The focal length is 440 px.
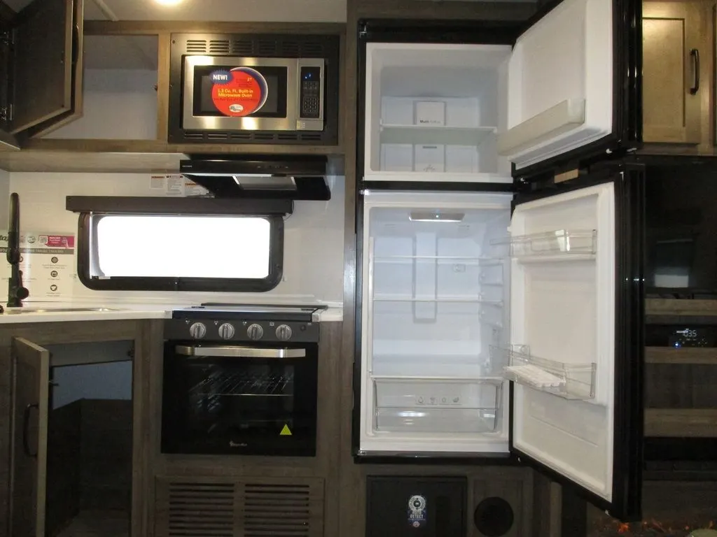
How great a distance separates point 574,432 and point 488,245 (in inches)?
37.3

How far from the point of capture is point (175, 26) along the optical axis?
1.99 meters

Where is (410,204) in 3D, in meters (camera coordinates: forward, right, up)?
(1.82, 0.21, 0.26)

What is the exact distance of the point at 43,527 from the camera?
1336mm

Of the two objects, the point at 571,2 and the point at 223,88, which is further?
the point at 223,88

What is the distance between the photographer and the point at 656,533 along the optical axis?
5.92 ft

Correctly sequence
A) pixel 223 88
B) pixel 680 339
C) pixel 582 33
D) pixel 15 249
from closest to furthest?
1. pixel 582 33
2. pixel 680 339
3. pixel 223 88
4. pixel 15 249

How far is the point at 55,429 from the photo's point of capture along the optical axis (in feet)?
6.73

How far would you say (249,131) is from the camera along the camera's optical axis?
1987mm

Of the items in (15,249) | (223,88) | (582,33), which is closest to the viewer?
(582,33)

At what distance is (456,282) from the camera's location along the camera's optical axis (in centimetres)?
232

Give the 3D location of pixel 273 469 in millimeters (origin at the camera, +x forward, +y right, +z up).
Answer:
(1907, -366, -867)

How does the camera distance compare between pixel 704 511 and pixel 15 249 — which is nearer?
pixel 704 511

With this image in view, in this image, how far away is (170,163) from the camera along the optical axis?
2287mm

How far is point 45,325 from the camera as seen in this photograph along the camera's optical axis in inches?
67.9

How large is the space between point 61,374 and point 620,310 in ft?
8.25

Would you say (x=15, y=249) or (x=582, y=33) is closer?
(x=582, y=33)

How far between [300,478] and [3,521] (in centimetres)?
109

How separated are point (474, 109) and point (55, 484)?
274cm

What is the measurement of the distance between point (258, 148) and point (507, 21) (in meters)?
1.18

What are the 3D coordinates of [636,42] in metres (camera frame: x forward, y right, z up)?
(1.23, 0.77, 0.63)

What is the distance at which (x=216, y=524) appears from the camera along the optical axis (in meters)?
1.89

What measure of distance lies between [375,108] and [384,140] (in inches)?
13.6
